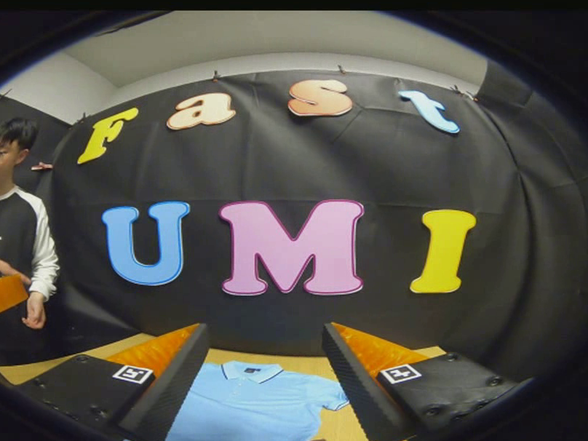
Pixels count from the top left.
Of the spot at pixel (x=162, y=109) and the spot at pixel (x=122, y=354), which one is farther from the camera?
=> The spot at pixel (x=162, y=109)
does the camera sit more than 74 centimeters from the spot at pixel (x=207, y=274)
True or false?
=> False
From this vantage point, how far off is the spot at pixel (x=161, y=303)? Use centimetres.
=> 55.5 centimeters
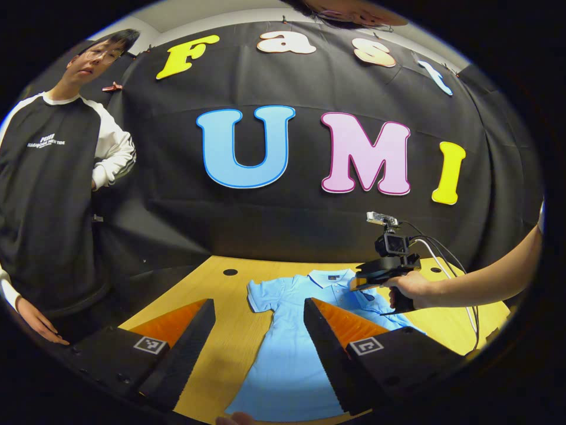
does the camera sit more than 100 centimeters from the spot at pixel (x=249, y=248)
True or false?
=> False
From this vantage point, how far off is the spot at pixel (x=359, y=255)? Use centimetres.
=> 71.3 centimeters
